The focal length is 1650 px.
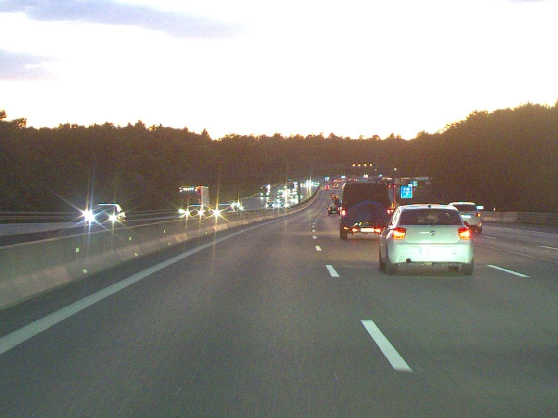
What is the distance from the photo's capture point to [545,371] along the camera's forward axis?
15.0 metres

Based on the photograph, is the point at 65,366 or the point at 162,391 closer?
the point at 162,391

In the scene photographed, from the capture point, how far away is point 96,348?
676 inches

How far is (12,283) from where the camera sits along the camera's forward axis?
895 inches

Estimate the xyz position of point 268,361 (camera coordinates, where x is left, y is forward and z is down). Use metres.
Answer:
(0.10, 16.01, 1.47)

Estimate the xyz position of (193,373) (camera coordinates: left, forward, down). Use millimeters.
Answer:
(765, 14705, 1460)

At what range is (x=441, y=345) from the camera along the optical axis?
1760cm

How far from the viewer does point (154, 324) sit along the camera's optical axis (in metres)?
20.5

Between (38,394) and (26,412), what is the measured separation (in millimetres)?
1076

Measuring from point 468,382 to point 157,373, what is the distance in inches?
109

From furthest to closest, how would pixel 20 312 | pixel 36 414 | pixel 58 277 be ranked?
pixel 58 277
pixel 20 312
pixel 36 414

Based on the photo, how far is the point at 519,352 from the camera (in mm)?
17021

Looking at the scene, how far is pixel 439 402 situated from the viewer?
1273 centimetres

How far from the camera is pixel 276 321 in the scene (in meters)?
21.0

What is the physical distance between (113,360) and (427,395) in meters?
3.89

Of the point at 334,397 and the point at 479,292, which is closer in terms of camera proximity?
the point at 334,397

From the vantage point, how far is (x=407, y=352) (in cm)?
1688

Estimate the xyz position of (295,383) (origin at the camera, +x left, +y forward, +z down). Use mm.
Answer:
(-142, 13916, 1469)

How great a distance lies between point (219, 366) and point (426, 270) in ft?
56.0

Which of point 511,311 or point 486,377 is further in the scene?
point 511,311

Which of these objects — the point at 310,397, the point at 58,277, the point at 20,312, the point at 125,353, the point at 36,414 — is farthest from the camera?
the point at 58,277

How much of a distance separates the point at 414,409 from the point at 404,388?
140cm

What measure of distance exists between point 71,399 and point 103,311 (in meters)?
9.96
